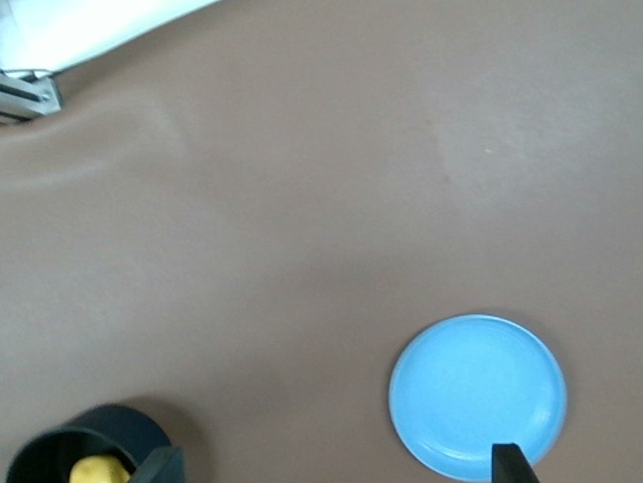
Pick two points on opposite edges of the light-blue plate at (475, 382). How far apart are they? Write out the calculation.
True span ≈ 19.9 cm
Opposite edges: (395, 428), (557, 364)
Span in pixels = √((557 − 395)² + (428 − 364)²) = 174 px
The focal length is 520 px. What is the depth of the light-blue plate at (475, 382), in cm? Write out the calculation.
Depth = focal length × true span ÷ span in pixels = 520 × 19.9 ÷ 174 = 59.5 cm
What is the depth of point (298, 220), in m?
0.61
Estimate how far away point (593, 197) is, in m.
0.58
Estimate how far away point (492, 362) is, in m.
0.60
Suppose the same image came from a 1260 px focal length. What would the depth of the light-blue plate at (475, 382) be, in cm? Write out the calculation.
Depth = focal length × true span ÷ span in pixels = 1260 × 19.9 ÷ 174 = 144.1 cm
